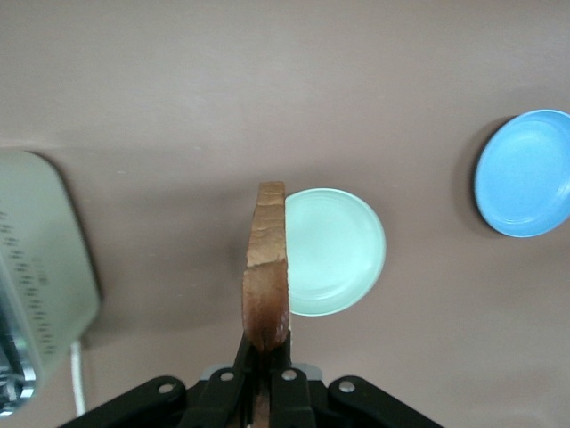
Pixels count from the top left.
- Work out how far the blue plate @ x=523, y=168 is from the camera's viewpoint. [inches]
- approximately 21.3 inches
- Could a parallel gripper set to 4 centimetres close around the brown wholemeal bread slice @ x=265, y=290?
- yes
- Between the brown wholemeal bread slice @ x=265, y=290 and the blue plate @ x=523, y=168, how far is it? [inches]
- approximately 22.5 inches
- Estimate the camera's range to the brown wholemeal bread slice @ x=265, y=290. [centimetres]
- approximately 12.8 centimetres
